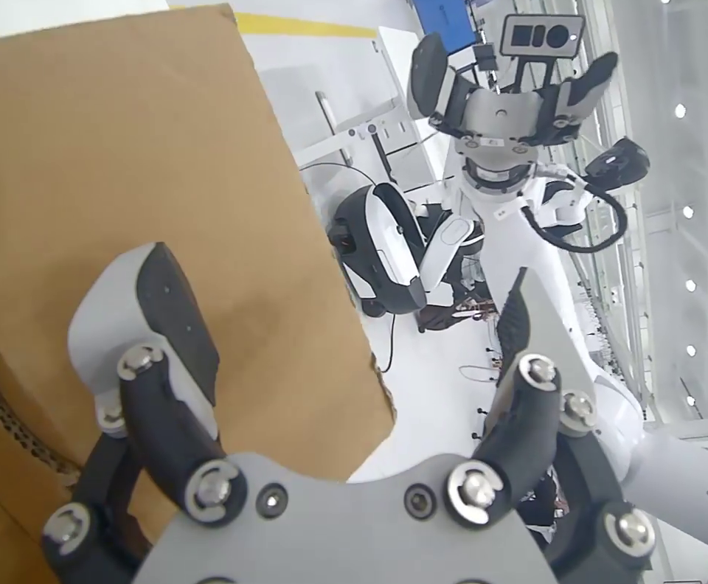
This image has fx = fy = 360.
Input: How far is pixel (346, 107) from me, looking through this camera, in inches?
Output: 94.0 inches
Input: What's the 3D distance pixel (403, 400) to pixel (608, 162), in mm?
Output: 1833 millimeters
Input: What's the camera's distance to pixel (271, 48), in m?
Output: 1.679 meters
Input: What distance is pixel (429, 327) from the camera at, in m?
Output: 2.862 meters
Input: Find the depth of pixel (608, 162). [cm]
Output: 148.1 centimeters
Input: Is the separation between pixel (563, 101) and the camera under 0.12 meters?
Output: no
